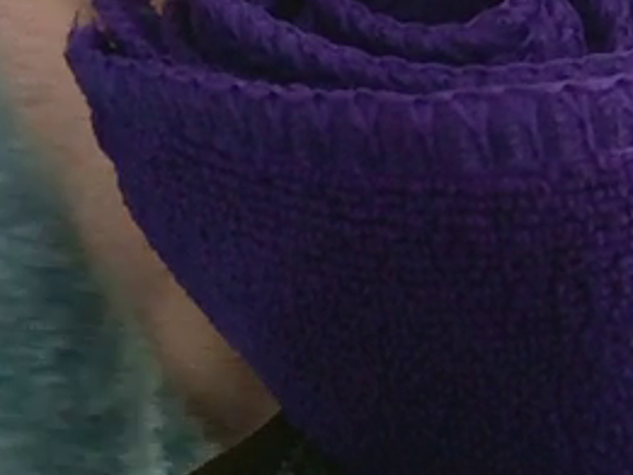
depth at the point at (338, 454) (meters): 0.100
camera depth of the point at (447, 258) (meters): 0.079
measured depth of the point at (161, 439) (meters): 0.137
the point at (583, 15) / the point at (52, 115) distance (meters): 0.064
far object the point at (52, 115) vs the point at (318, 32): point at (52, 115)
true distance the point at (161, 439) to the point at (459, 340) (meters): 0.062
